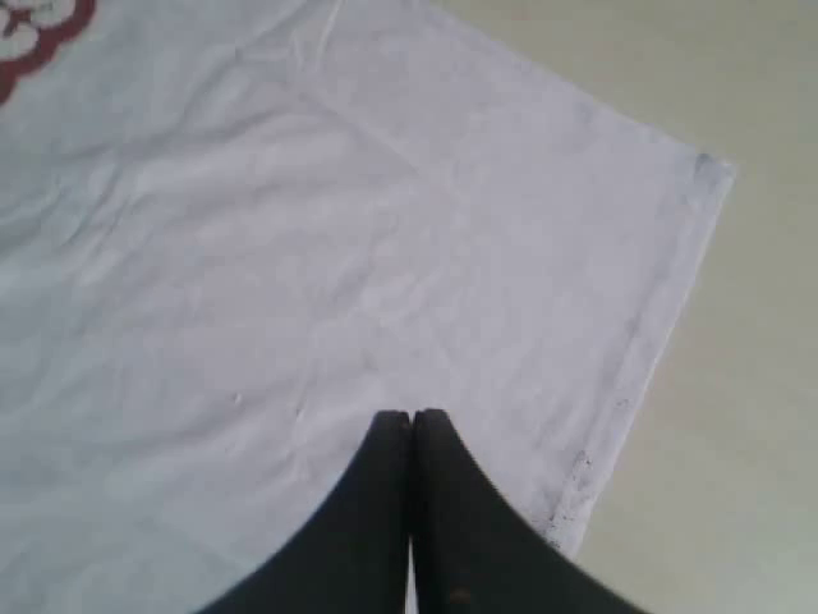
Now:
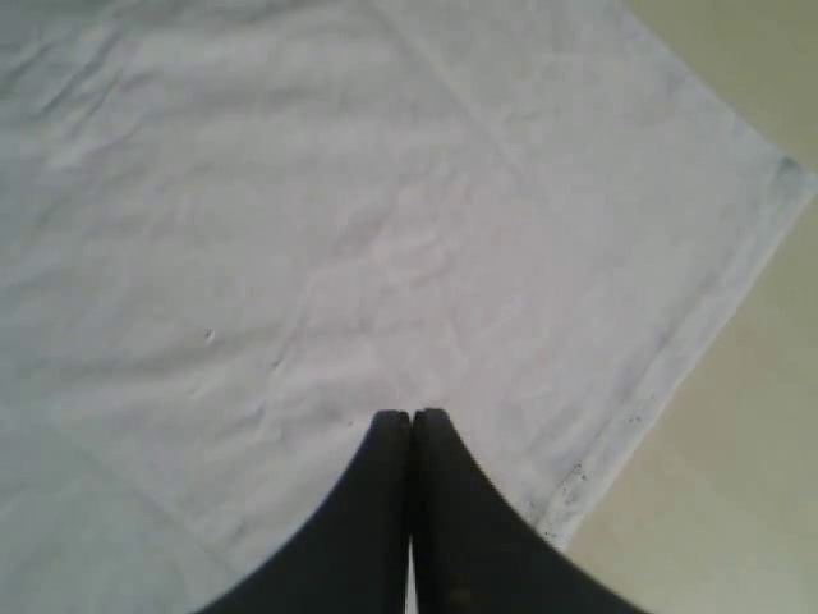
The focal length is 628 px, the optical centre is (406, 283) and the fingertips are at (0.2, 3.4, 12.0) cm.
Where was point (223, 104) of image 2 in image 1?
[215, 206]
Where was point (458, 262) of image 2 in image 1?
[437, 295]
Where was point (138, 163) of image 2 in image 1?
[152, 267]
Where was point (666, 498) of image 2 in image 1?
[668, 469]
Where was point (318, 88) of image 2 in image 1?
[292, 178]
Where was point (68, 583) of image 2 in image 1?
out of view
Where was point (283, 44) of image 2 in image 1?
[257, 149]
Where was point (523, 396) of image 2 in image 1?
[519, 399]
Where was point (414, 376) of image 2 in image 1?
[420, 400]
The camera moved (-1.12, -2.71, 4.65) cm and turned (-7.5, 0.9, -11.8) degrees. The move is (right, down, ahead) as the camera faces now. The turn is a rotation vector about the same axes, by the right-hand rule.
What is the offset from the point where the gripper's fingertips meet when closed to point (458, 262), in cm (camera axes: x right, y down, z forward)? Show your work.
Match in image 1: (437, 295)
Lens distortion: small
With the camera's turn undone = (437, 295) rotated by (7.5, -0.9, 11.8) degrees = (433, 218)
Parallax in y = 218 - 262 = -44 px
Pixels from centre = 218 - 283 = -65 px
Depth = (focal length × move down - pixels from centre × move ahead) / parallax = (628 × (-2.71) - (-65) × 4.65) / (-44) = (-1701.88 - (-302.25)) / (-44) = -1399.63 / (-44) = 31.8 cm
Right of the camera = (x - centre x) × depth / focal length = (458 - 406) × 31.8 / 628 = 2.6 cm
Down from the camera = (y - centre y) × depth / focal length = (262 - 283) × 31.8 / 628 = -1.1 cm
Offset = (right, down, depth) - fingertips = (2.6, -1.1, 31.8) - (0.2, 3.4, 12.0) = (2.4, -4.5, 19.8) cm
Between the fingers? no
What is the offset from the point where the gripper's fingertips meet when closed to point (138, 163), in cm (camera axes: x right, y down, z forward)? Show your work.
Match in image 1: (152, 267)
Lens distortion: small
With the camera's turn undone = (152, 267) rotated by (7.5, -0.9, 11.8) degrees = (153, 130)
Parallax in y = 130 - 163 = -33 px
Pixels from centre = 130 - 283 = -153 px
Depth = (focal length × move down - pixels from centre × move ahead) / parallax = (628 × (-2.71) - (-153) × 4.65) / (-33) = (-1701.88 - (-711.45)) / (-33) = -990.43 / (-33) = 30.0 cm
Right of the camera = (x - centre x) × depth / focal length = (138 - 406) × 30.0 / 628 = -12.8 cm
Down from the camera = (y - centre y) × depth / focal length = (163 - 283) × 30.0 / 628 = -5.7 cm
Offset = (right, down, depth) - fingertips = (-12.8, -5.7, 30.0) - (0.2, 3.4, 12.0) = (-13.0, -9.1, 18.0) cm
Between the fingers? no
